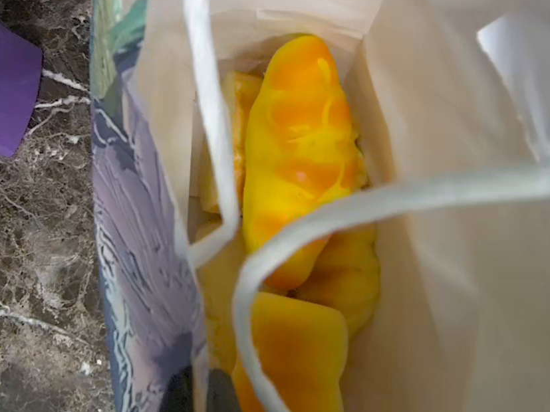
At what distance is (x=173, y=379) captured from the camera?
8.9cm

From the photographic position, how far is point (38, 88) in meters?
0.343

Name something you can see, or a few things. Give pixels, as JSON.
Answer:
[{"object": "bread", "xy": [302, 138]}]

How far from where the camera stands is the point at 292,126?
0.154m

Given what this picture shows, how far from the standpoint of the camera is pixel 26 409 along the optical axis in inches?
12.62

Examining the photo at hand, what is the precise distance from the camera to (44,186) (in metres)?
0.337

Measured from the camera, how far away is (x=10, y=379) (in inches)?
12.68
